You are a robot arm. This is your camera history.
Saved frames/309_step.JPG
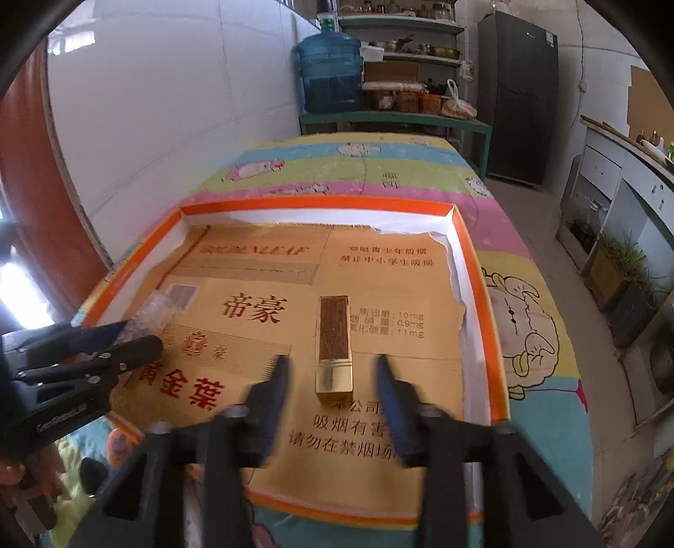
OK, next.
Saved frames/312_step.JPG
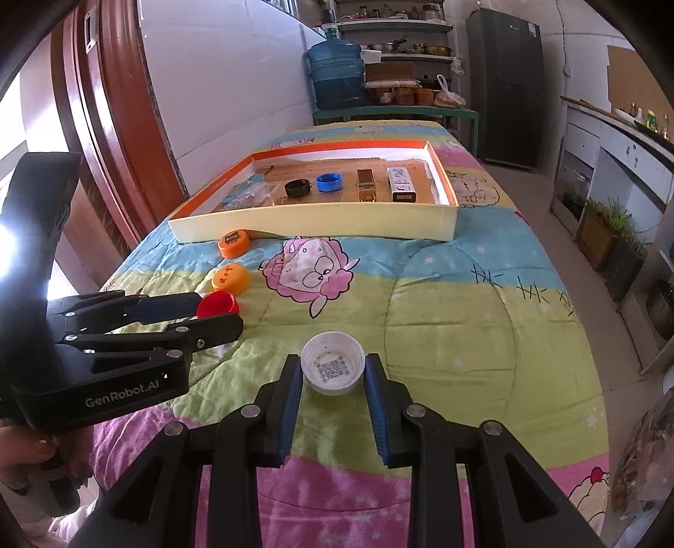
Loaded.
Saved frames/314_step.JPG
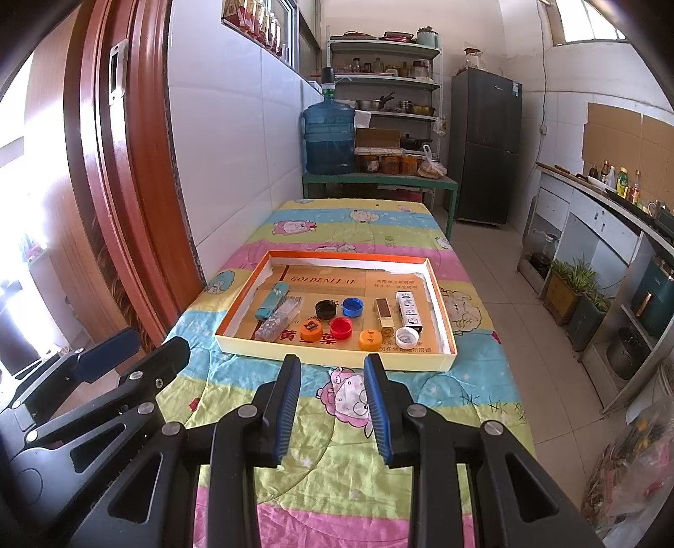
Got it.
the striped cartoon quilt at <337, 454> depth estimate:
21.7 cm
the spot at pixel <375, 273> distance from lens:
46.9 cm
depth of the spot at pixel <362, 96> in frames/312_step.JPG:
99.2 cm
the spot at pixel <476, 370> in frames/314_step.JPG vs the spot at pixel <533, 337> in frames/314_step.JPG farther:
the spot at pixel <533, 337> in frames/314_step.JPG
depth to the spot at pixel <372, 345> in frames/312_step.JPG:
14.4 cm
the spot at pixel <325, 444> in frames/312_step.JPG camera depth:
10.8 cm
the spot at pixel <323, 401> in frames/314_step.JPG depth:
26.9 cm
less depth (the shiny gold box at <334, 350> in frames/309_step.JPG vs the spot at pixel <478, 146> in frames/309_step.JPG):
the shiny gold box at <334, 350> in frames/309_step.JPG
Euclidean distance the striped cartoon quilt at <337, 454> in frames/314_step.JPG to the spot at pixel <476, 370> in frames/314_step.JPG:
20.3 cm
